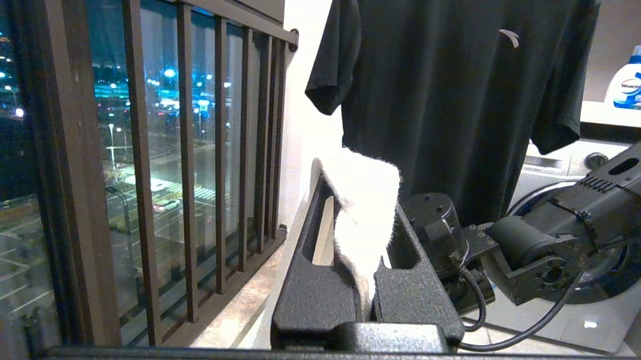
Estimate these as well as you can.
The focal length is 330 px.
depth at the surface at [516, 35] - 54 centimeters
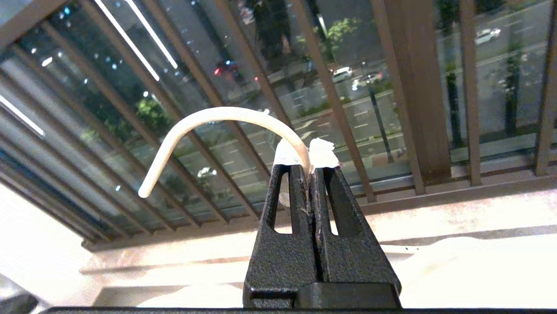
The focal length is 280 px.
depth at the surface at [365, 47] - 55 centimeters
